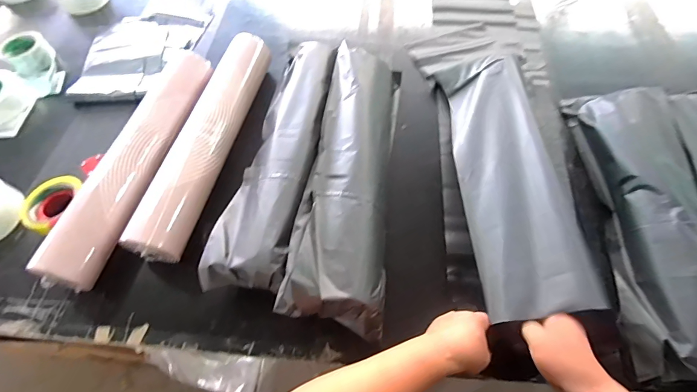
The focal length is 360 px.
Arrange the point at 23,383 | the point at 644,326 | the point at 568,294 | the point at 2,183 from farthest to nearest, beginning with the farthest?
the point at 23,383 > the point at 2,183 > the point at 644,326 > the point at 568,294

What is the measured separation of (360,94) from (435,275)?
34.5 cm

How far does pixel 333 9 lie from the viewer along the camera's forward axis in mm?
987

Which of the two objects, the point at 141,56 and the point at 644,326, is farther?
the point at 141,56

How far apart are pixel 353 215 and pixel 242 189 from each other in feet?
0.697

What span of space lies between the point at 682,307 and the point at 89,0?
1468mm

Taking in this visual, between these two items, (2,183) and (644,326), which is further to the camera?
(2,183)

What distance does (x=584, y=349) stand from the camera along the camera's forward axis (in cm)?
40.5

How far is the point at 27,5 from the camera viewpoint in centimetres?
112.1

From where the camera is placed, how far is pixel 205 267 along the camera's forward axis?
1.718ft

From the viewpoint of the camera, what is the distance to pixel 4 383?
1261 mm

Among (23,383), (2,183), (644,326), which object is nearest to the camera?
(644,326)

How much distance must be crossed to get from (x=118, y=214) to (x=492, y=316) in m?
0.609

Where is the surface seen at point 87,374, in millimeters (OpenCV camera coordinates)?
(-912, 623, 1250)

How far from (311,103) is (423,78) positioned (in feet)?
0.987

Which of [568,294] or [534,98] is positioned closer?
[568,294]

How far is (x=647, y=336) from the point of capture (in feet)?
1.573

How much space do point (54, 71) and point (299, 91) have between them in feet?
2.158

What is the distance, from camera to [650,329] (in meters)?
0.480

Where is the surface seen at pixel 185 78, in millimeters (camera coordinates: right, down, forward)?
(-339, -245, 744)

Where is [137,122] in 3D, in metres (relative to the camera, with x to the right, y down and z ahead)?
(-0.405, -0.142, 0.686)

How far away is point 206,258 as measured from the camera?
0.529m

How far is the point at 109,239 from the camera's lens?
591 mm
